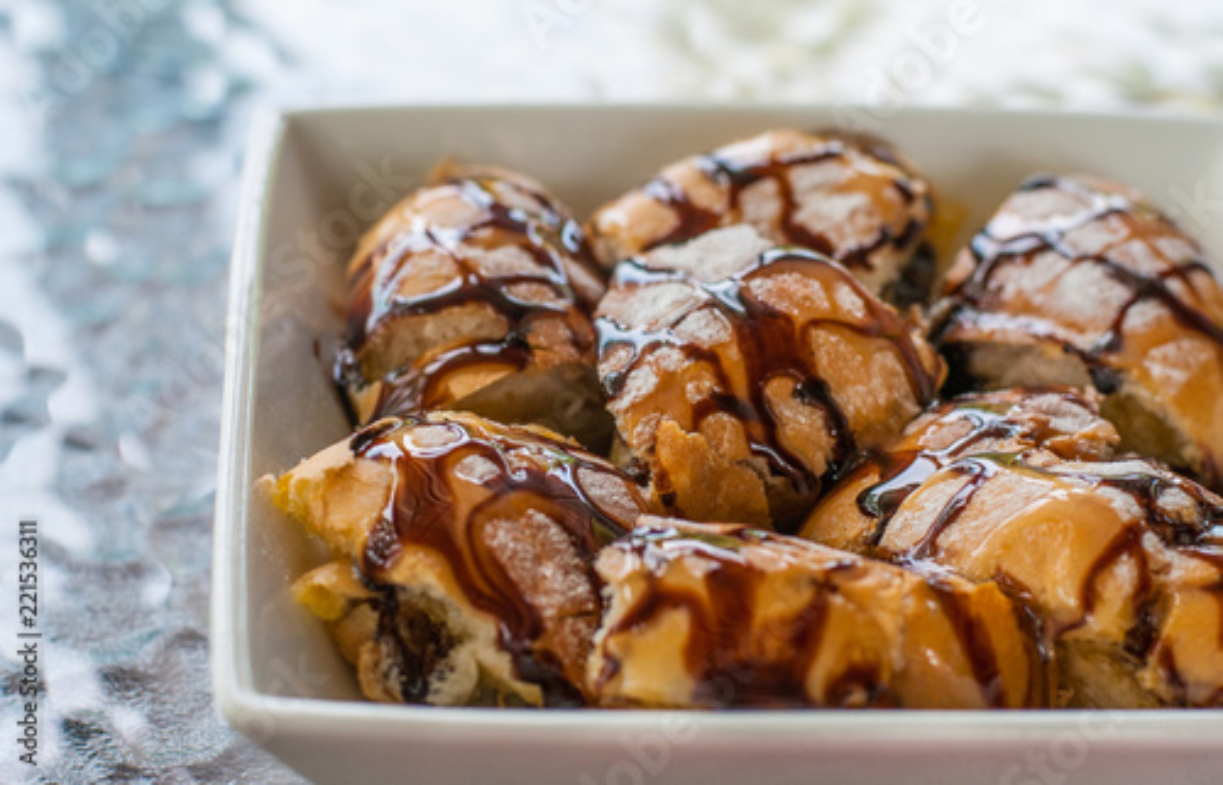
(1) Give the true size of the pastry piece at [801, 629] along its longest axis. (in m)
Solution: 0.073 m
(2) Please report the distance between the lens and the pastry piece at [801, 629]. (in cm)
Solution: 31.2 cm
